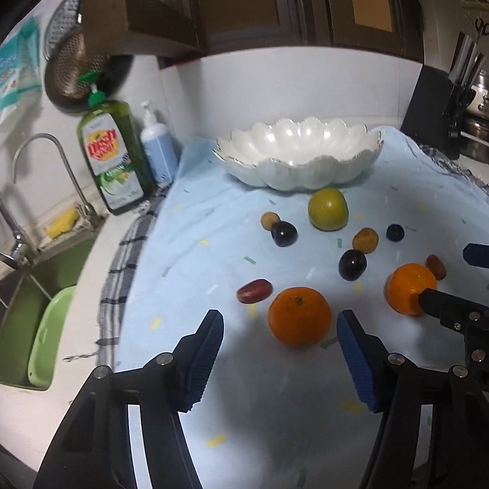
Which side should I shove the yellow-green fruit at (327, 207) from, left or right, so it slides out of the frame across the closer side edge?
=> Left.
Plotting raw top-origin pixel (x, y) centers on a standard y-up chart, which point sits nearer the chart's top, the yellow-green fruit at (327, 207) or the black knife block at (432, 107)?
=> The yellow-green fruit.
